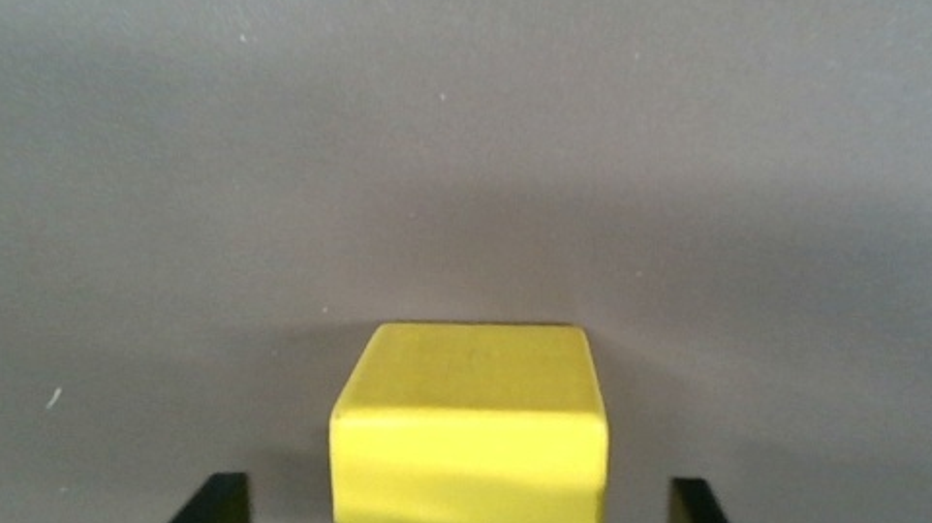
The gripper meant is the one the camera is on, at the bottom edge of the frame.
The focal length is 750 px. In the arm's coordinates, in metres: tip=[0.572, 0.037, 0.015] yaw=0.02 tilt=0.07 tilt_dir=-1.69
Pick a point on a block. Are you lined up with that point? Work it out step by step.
Block: at (467, 487)
Going straight down, the gripper lands at: (466, 500)
Offset right in the image: about 0.002 m
Offset up in the image: about 0.021 m
Image right, in the arm's axes = (cos(yaw), sin(yaw)) = (cos(0.02), sin(0.02)) = (1.000, 0.020)
Image up, in the arm's axes = (-sin(yaw), cos(yaw)) = (-0.020, 1.000)
Move = offset right * image right + offset up * image up = 0.002 * (1.000, 0.020) + 0.021 * (-0.020, 1.000) = (0.002, 0.021) m
Goal = tip + move = (0.572, 0.037) + (0.002, 0.021) = (0.574, 0.058) m
Length of the move = sqrt(0.002^2 + 0.021^2) = 0.021 m
Lined up (within 0.02 m)? 0.021 >= 0.02, so no
